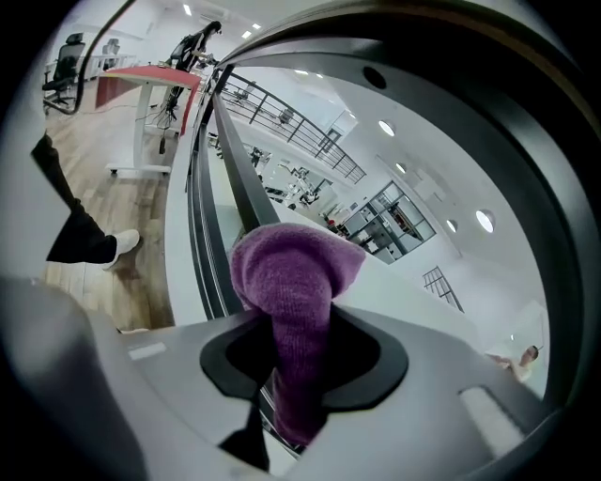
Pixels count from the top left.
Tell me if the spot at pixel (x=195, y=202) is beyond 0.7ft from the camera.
Yes
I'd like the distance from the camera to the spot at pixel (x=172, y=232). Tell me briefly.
2.1ft, roughly.
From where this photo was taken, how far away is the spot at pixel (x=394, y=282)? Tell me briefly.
Depth: 4.2ft.
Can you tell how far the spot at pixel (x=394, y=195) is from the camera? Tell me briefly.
20.4ft or so.
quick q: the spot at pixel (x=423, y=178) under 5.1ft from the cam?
No
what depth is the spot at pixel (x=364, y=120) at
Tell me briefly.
Roughly 12.7ft from the viewpoint.
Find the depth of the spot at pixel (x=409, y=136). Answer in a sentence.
The spot at pixel (x=409, y=136) sits about 12.0ft away.
